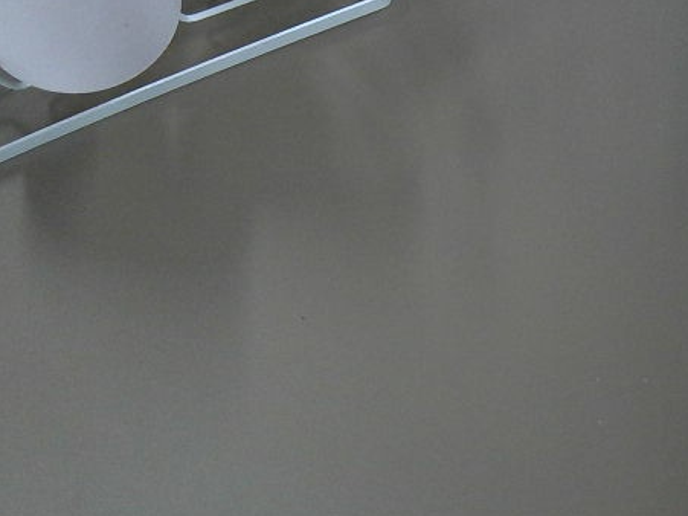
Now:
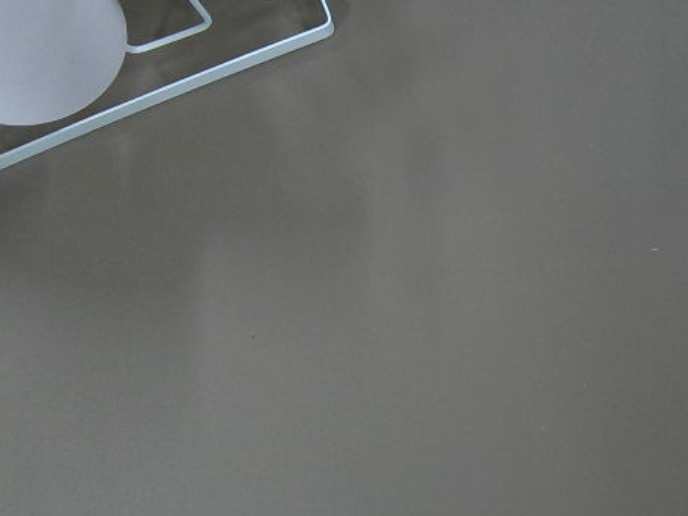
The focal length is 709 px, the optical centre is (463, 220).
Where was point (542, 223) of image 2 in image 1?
[605, 207]
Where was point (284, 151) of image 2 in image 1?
[338, 127]
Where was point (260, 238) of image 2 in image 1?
[311, 216]
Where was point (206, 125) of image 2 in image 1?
[258, 98]
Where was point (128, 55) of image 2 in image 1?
[181, 24]
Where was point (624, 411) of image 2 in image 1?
[687, 407]
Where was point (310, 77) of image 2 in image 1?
[366, 49]
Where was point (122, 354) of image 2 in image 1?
[171, 332]
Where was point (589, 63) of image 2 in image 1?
[660, 38]
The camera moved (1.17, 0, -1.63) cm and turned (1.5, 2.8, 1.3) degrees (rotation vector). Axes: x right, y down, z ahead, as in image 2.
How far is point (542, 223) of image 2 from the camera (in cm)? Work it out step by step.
Match in image 1: (605, 207)
Lens distortion: small
Without the rotation = (605, 207) rotated by (-1.5, -2.8, -1.3) degrees = (569, 223)
Shift in x = 569 - 542 = 27 px
Pixels from centre = 569 - 463 = 106 px
Depth = (focal length * move right - pixels from centre * move ahead) / shift = (709 * 1.17 - 106 * (-1.63)) / 27 = (829.53 - (-172.78)) / 27 = 1002.31 / 27 = 37.1 cm
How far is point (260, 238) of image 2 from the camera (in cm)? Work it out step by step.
Match in image 1: (311, 216)
Lens distortion: small
Without the rotation = (311, 216) rotated by (-1.5, -2.8, -1.3) degrees = (274, 239)
Shift in x = 274 - 260 = 14 px
Pixels from centre = 274 - 463 = -189 px
Depth = (focal length * move right - pixels from centre * move ahead) / shift = (709 * 1.17 - (-189) * (-1.63)) / 14 = (829.53 - 308.07) / 14 = 521.46 / 14 = 37.2 cm
